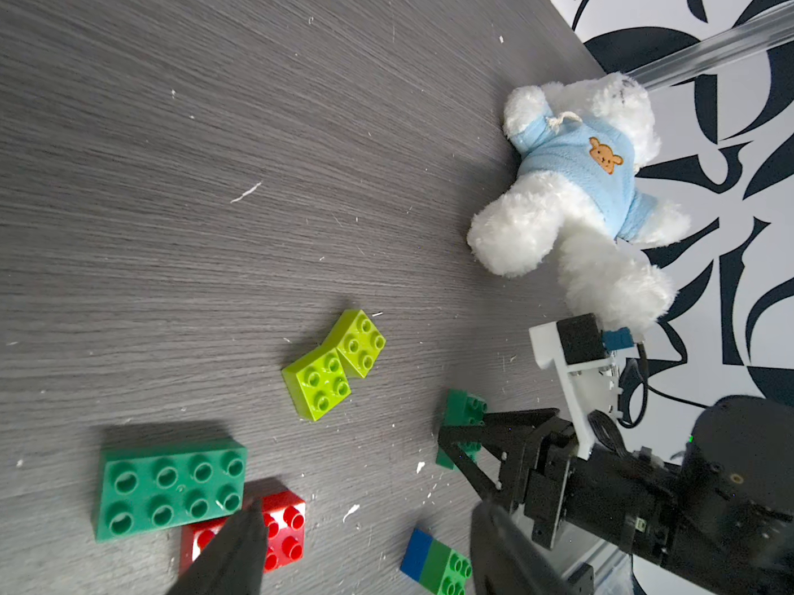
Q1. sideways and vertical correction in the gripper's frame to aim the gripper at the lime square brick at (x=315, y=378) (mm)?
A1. Left: 27 mm, down: 45 mm

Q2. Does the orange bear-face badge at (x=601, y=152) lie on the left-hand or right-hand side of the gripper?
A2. Right

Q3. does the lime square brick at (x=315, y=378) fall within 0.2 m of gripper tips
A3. Yes

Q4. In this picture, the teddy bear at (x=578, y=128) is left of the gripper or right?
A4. Right

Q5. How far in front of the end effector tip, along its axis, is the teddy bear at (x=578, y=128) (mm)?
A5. 355 mm

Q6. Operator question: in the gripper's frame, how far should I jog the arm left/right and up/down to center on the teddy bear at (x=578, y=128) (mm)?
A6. Right: 218 mm, up: 75 mm

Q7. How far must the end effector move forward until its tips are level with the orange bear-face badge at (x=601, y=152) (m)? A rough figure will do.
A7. 0.34 m

